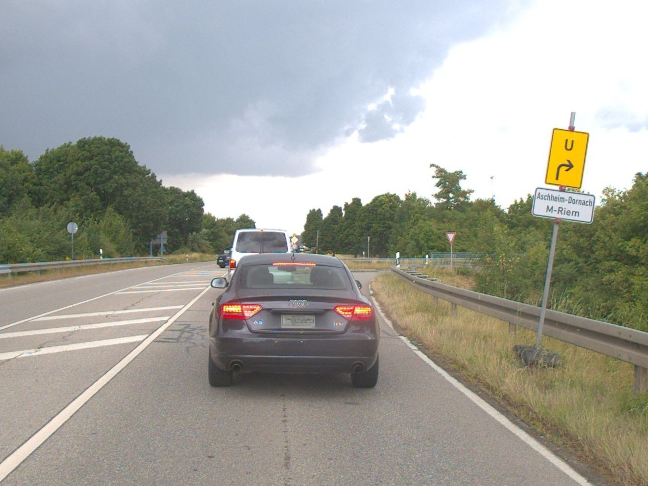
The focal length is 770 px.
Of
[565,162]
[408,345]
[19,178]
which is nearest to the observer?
[565,162]

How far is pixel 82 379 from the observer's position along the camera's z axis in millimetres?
8504

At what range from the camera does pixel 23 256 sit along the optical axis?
3517 cm

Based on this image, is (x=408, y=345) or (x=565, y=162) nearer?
(x=565, y=162)

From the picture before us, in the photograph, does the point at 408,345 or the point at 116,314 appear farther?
the point at 116,314

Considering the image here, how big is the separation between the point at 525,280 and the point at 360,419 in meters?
37.8

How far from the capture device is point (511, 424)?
22.1ft

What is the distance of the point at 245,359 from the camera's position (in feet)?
24.2

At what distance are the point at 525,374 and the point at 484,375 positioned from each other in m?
0.73

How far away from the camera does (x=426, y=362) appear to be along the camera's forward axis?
1038 centimetres

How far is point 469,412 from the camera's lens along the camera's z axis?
7196 millimetres

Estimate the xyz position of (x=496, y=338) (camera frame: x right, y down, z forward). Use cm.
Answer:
(254, 135, 1154)

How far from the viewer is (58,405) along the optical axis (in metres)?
7.07

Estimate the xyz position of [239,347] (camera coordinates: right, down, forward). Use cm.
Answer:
(-82, 96, 741)

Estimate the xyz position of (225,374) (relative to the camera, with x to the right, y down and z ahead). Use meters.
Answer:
(-1.01, 1.28, 7.86)

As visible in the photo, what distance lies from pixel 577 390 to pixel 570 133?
3018 mm

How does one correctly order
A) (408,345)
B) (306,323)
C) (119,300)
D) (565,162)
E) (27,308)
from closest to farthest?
1. (306,323)
2. (565,162)
3. (408,345)
4. (27,308)
5. (119,300)

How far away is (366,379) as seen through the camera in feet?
26.5

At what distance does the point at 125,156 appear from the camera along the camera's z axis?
76.0m

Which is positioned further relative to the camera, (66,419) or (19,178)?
(19,178)

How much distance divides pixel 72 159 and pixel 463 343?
72545 mm

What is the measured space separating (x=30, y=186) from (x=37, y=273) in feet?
153

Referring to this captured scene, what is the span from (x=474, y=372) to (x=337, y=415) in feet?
8.60
